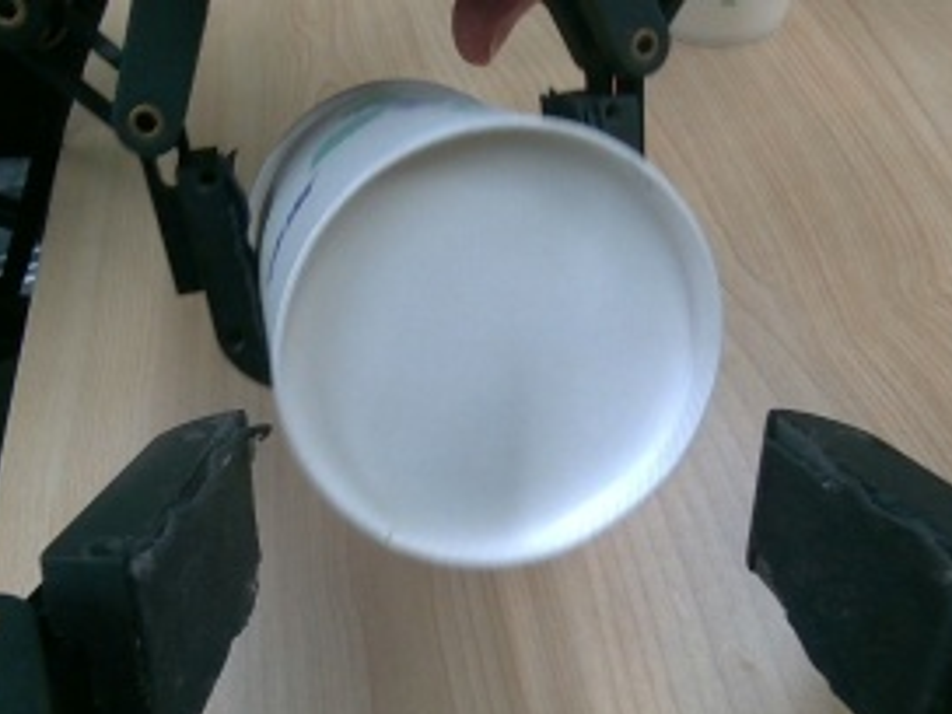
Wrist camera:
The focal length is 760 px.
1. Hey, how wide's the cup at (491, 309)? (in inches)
About 2.2 in, judging by the image.
